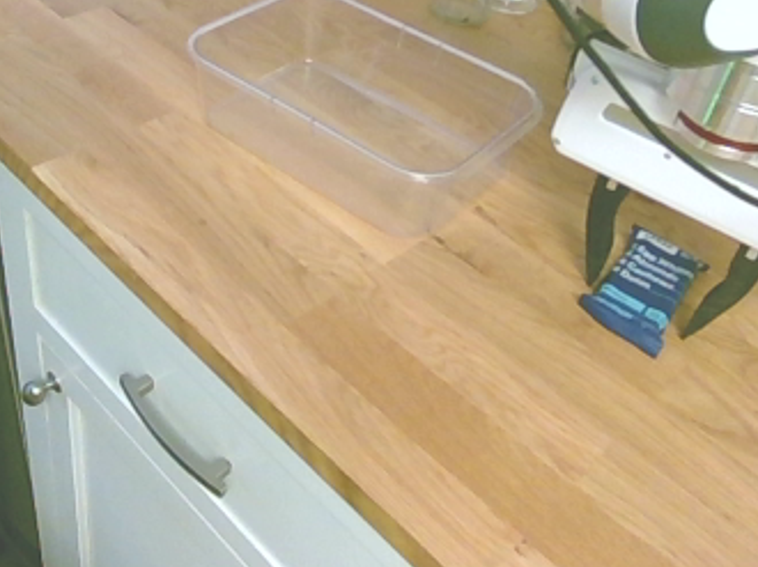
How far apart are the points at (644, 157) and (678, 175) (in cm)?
2.4
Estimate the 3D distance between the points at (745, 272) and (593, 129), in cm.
13.0
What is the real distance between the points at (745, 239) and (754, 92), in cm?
11.1
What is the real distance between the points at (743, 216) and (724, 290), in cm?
6.2
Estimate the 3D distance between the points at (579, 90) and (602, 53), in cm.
2.7
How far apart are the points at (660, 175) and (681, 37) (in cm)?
17.6
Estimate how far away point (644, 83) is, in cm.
55.8
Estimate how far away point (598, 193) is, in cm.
62.0
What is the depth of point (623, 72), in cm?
56.6
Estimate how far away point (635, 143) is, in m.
0.578
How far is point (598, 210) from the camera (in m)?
0.625
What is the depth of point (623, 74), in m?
0.565
